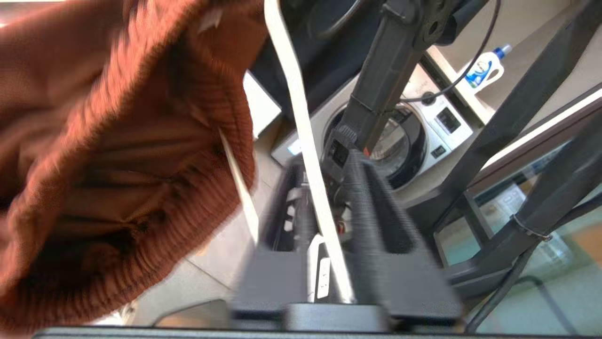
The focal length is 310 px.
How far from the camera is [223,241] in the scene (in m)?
1.084

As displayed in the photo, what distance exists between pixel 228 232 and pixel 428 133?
1030mm

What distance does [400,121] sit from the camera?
1434 mm

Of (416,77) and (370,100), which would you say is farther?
(416,77)

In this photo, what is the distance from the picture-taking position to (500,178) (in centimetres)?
156.7

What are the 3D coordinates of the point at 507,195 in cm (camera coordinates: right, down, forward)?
(108.3, 10.5, 157.5)

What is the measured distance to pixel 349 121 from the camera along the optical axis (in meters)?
0.472

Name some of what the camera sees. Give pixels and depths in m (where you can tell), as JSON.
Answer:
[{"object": "washing machine", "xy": [414, 136], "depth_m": 1.441}, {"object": "garment", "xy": [118, 141]}, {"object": "wire", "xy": [294, 94]}, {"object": "detergent bottle", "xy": [484, 71], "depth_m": 1.488}]

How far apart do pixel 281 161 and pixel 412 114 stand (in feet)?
2.236

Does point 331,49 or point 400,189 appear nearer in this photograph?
point 331,49

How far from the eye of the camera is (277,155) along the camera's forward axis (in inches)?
63.59

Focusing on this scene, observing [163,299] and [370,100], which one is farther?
[163,299]

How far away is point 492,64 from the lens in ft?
4.864

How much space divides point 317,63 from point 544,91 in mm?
592

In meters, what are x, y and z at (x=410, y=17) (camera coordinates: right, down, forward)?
(0.136, -0.194, 0.372)

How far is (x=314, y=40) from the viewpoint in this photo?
70.8cm

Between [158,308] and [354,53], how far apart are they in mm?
805

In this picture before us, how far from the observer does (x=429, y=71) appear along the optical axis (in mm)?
1304
